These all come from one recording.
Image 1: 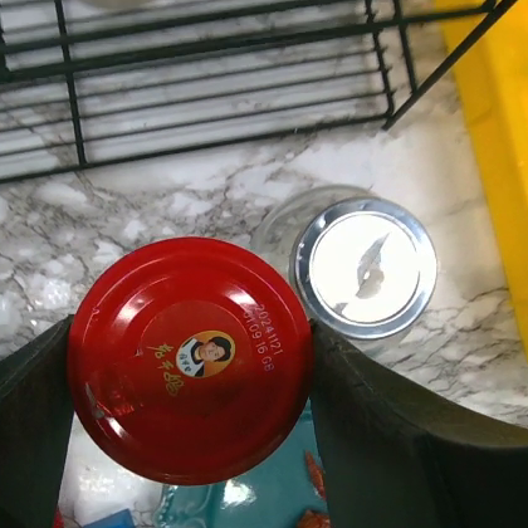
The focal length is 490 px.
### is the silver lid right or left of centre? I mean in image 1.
Right.

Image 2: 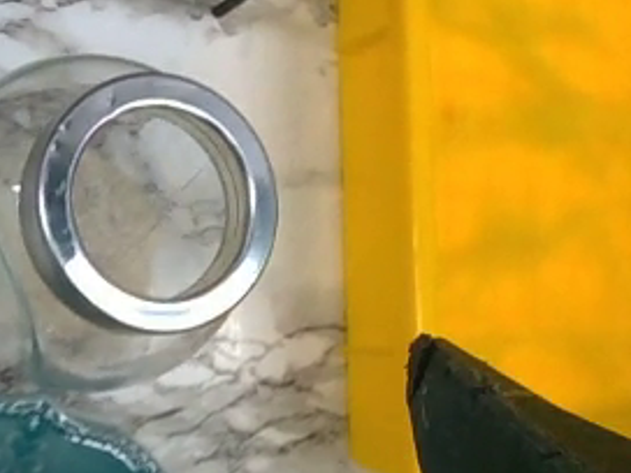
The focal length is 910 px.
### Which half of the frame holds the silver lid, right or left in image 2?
Left.

